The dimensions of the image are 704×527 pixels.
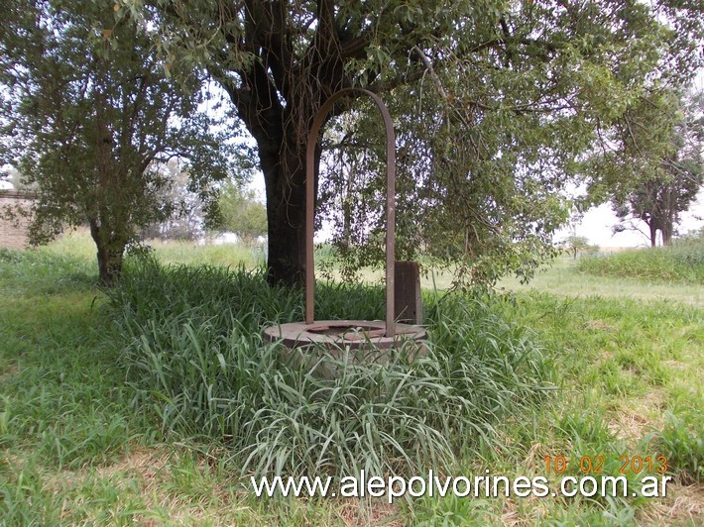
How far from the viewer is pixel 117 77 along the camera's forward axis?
550 cm

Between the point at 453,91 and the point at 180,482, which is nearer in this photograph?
the point at 180,482

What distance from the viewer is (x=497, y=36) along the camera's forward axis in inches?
155

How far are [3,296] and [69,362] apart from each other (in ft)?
15.6

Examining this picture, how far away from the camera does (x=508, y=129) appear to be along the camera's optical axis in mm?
3713

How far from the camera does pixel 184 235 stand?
95.2 ft

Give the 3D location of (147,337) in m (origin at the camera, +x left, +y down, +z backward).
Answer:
(1.52, 0.55, -3.63)

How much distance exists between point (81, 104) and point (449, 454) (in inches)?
208

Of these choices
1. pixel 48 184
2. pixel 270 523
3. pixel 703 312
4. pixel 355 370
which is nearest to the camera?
pixel 270 523

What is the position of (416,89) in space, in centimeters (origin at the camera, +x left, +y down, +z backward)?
(-53, -143, -402)

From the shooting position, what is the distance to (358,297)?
16.8ft

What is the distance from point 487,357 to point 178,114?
526 centimetres

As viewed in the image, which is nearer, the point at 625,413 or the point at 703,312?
the point at 625,413

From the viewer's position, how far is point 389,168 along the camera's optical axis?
3.05 meters

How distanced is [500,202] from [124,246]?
5.03 meters

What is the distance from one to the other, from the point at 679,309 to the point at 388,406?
4810 millimetres

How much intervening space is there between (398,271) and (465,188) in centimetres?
86

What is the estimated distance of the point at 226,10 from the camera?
396cm

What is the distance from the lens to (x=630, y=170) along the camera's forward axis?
4.90 meters

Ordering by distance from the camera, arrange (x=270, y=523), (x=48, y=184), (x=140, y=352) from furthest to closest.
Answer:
(x=48, y=184) → (x=140, y=352) → (x=270, y=523)

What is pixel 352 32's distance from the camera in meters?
4.61

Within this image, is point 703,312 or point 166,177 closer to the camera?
point 703,312

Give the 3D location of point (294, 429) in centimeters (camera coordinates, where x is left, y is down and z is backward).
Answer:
(29, 85, -251)
